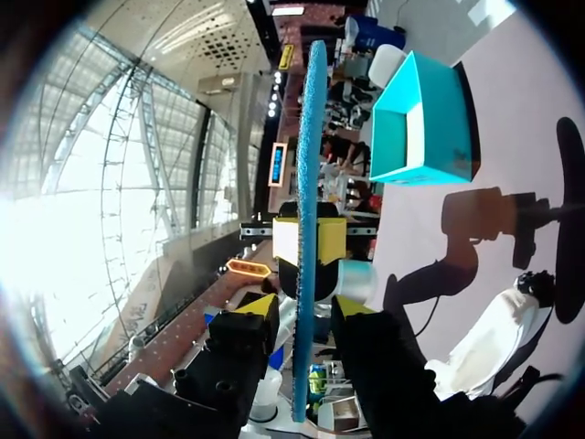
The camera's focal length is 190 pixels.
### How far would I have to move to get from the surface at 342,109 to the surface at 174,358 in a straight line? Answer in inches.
237.9 in.

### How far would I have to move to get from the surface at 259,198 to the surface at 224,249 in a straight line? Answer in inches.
93.3 in.

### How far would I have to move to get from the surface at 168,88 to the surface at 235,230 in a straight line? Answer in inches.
213.6 in.

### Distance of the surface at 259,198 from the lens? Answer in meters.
7.324 m.

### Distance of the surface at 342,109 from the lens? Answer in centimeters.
400.6 cm.

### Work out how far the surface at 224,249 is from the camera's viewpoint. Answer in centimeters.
625.1 cm.

